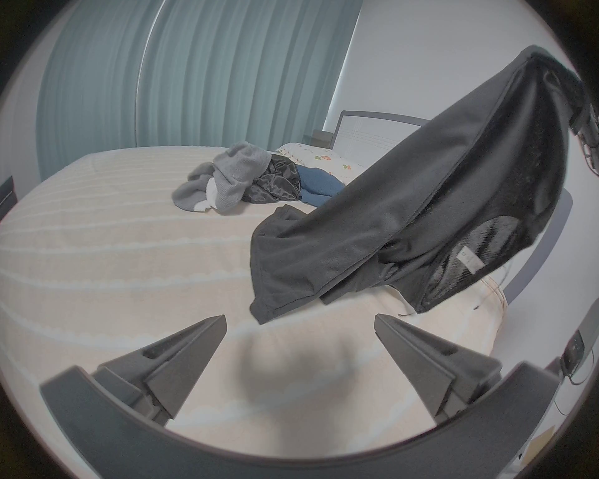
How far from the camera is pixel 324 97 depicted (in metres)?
1.220

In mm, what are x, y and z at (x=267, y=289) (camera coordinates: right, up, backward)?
(-39, -62, -194)

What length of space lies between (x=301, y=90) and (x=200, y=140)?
997 mm

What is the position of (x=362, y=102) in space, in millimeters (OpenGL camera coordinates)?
(460, 986, -897)

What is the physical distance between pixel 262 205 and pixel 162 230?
22.8cm

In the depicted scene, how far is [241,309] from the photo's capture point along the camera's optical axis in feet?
0.567

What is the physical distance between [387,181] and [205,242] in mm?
262

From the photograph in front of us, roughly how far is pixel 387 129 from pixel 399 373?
1060 millimetres

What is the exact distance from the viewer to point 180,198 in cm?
30.3

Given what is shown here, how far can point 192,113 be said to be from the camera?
950mm

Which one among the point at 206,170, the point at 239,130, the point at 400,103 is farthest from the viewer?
the point at 239,130

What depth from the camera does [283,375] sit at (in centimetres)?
12.6

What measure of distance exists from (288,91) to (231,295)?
1.644 metres

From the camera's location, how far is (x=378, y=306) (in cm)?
22.0

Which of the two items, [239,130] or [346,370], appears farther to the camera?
[239,130]

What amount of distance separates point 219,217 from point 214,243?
84mm

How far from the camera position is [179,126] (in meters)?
0.977

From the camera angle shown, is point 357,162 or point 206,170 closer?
point 206,170

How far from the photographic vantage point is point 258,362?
13.1 cm

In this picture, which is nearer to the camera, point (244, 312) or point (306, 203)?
point (244, 312)

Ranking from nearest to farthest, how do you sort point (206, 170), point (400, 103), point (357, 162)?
point (206, 170)
point (400, 103)
point (357, 162)

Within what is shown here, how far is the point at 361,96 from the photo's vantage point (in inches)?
35.19

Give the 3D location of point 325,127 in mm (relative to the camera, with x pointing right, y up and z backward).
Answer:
(262, 1095, -1374)
